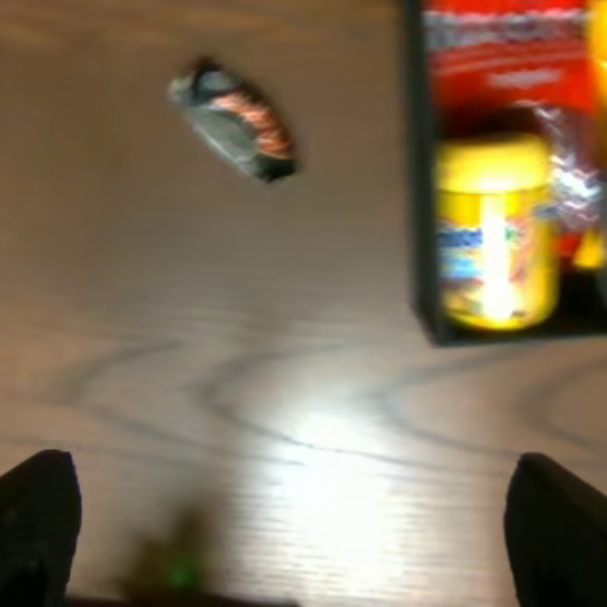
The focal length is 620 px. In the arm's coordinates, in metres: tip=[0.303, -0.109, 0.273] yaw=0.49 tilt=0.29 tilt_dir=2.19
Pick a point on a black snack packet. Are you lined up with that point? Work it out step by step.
Black snack packet: at (234, 116)
Where the gripper would land: (303, 241)
Offset right in the picture ~ -0.039 m
Offset up in the picture ~ 0.073 m
Picture right, in the arm's axes = (cos(yaw), sin(yaw)) = (cos(0.49), sin(0.49)) = (0.882, 0.471)
Picture up, in the arm's axes = (-sin(yaw), cos(yaw)) = (-0.471, 0.882)
Move = offset right * picture right + offset up * picture up = -0.039 * (0.882, 0.471) + 0.073 * (-0.471, 0.882) = (-0.069, 0.046) m
Target = tip + move = (0.303, -0.109) + (-0.069, 0.046) = (0.234, -0.063) m
Length of the move = sqrt((-0.069)**2 + 0.046**2) = 0.083 m
Lined up (within 0.02 m)? 0.083 >= 0.02, so no
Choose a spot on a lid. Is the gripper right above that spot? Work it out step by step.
Lid: at (499, 162)
Where the gripper would land: (303, 241)
Offset right in the picture ~ 0.090 m
Offset up in the picture ~ 0.050 m
Picture right, in the arm's axes = (cos(yaw), sin(yaw)) = (cos(0.49), sin(0.49)) = (0.882, 0.471)
Picture up, in the arm's axes = (-sin(yaw), cos(yaw)) = (-0.471, 0.882)
Move = offset right * picture right + offset up * picture up = 0.090 * (0.882, 0.471) + 0.050 * (-0.471, 0.882) = (0.056, 0.086) m
Target = tip + move = (0.303, -0.109) + (0.056, 0.086) = (0.359, -0.023) m
Length of the move = sqrt(0.056**2 + 0.086**2) = 0.103 m
Lined up (within 0.02 m)? 0.103 >= 0.02, so no
